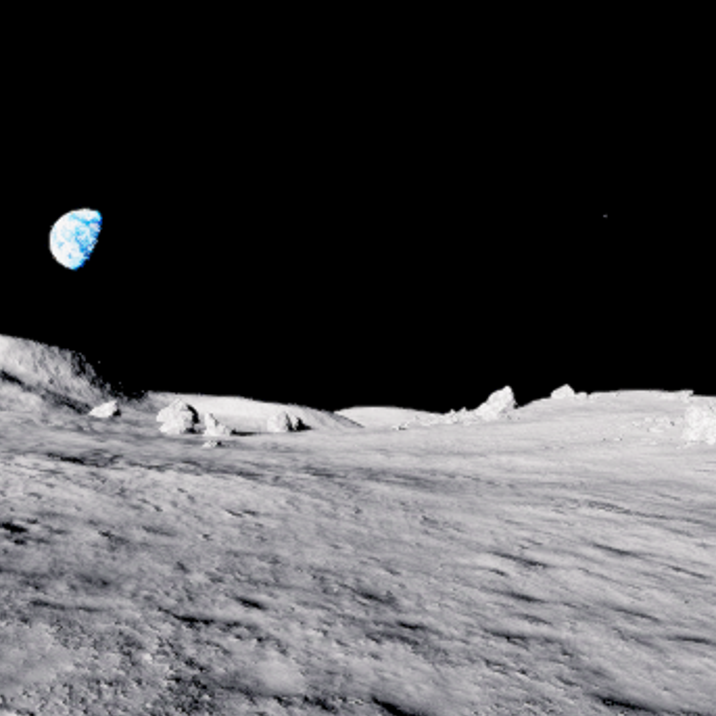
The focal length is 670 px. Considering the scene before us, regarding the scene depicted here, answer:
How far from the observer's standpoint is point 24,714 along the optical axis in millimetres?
5608

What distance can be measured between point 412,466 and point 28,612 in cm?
2884

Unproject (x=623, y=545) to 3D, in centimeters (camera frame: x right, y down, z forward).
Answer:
(663, 477, 1568)

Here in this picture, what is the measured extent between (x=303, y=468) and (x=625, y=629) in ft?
77.5

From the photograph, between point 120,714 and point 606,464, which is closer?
point 120,714

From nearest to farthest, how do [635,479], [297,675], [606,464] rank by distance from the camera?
[297,675] → [635,479] → [606,464]

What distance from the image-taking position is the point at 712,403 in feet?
172

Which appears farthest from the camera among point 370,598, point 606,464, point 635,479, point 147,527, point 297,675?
point 606,464

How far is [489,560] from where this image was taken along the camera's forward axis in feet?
44.0

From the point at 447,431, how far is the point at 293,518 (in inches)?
1612

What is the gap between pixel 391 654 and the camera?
302 inches

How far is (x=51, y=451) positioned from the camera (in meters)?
31.7

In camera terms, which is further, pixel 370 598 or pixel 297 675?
pixel 370 598

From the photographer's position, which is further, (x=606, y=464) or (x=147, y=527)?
(x=606, y=464)

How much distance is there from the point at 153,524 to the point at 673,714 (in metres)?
11.4

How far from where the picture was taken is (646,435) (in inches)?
1772

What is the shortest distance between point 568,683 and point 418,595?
360 centimetres

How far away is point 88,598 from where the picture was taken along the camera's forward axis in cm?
921

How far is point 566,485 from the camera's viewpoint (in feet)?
94.0

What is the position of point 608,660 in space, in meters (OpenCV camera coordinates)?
(3.20, 3.89, 7.92)

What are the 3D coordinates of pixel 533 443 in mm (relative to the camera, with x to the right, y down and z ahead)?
(12635, 6402, 46119)

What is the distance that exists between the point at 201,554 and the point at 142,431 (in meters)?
52.9

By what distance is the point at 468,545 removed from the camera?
48.4ft
